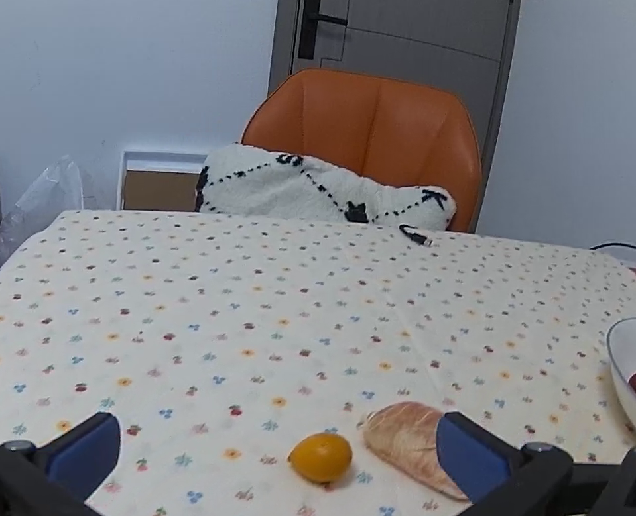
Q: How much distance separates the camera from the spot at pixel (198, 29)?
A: 1.48 meters
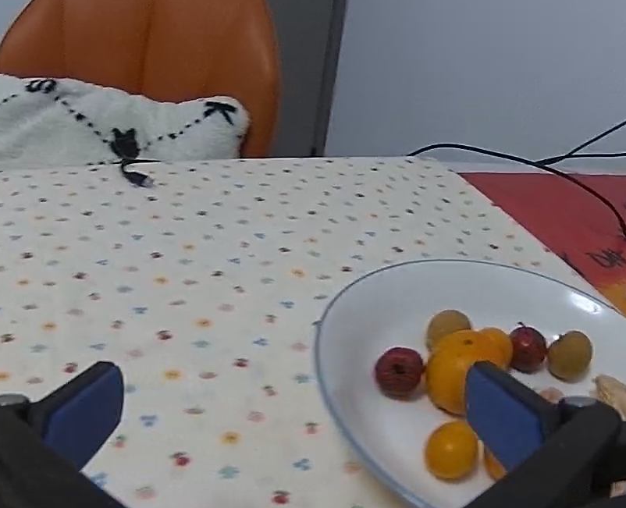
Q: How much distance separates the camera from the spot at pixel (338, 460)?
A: 0.25 meters
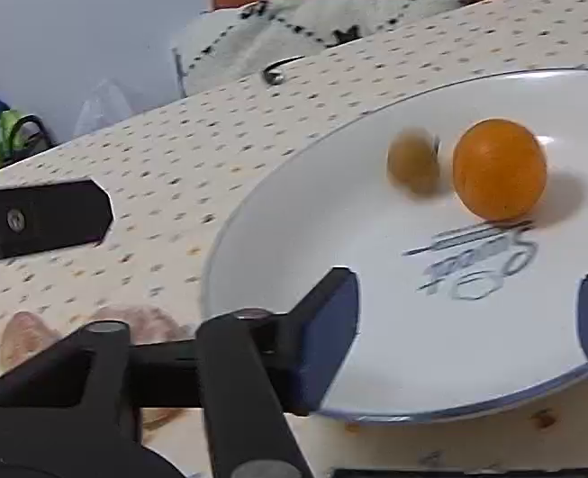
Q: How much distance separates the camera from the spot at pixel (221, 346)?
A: 0.09 meters
